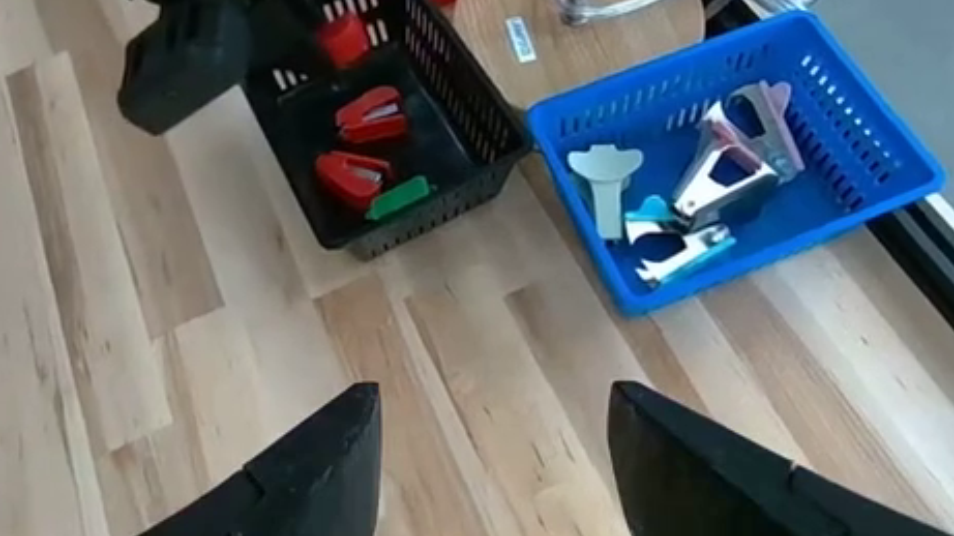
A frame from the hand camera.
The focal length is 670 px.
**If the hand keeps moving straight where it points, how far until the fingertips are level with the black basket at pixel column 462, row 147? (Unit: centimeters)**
The black basket at pixel column 462, row 147 lies ahead of the gripper tips, along the gripper axis, by 28.8 centimeters.

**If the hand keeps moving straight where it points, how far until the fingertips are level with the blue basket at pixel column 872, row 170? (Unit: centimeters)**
The blue basket at pixel column 872, row 170 lies ahead of the gripper tips, along the gripper axis, by 22.4 centimeters.

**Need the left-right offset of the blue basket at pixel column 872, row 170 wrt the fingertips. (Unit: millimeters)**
Lining my fingers up with the blue basket at pixel column 872, row 170 takes a sideways move of 196 millimeters to the right.

